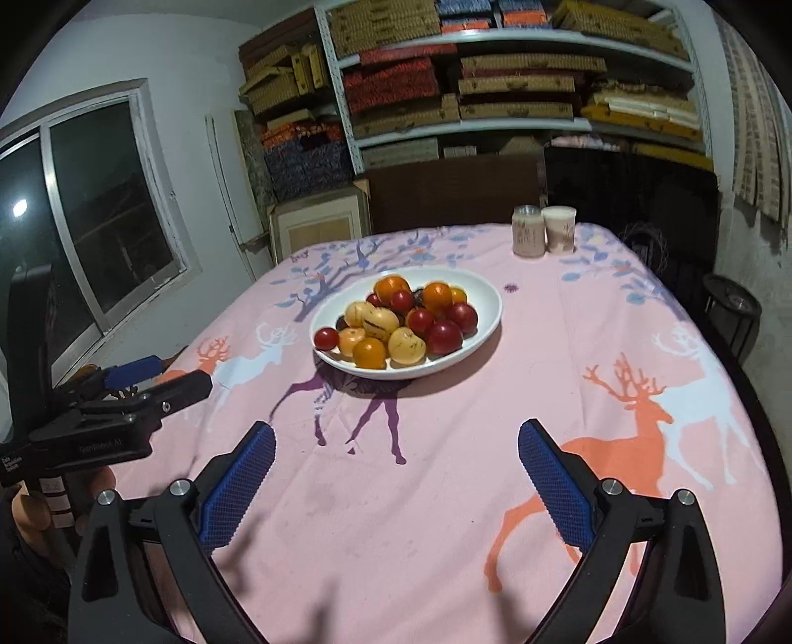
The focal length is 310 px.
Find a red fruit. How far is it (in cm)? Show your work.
Location: (444, 338)
Edges: (426, 340), (462, 334)
Apparent size = √((462 − 426)² + (340 − 334)²) = 36 px
Physical size ≈ 4.0 cm
Distance from the camera = focal length × physical size ÷ apparent size = 310 × 4.0 ÷ 36 = 34.4 cm
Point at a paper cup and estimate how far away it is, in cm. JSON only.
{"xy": [559, 218], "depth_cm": 48.3}
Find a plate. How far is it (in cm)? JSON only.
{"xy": [482, 296], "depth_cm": 41.4}
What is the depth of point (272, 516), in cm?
22.4
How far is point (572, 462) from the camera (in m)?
0.076
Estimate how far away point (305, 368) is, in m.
0.392
